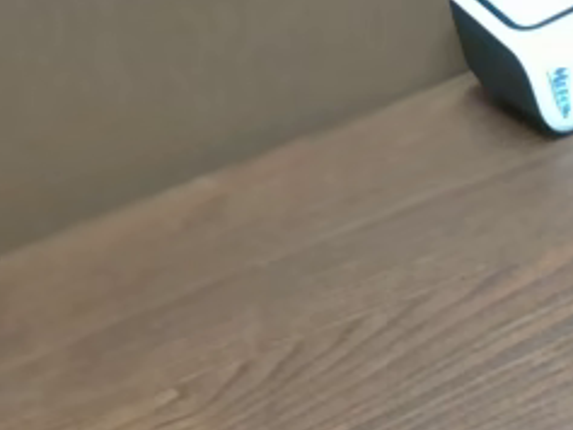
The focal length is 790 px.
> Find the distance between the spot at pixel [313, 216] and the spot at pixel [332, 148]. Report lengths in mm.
92 mm
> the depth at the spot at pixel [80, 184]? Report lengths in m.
0.660 m
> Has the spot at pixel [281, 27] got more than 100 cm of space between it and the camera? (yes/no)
no
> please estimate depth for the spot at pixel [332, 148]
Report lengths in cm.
59.1 cm
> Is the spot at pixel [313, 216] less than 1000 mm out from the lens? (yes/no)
yes
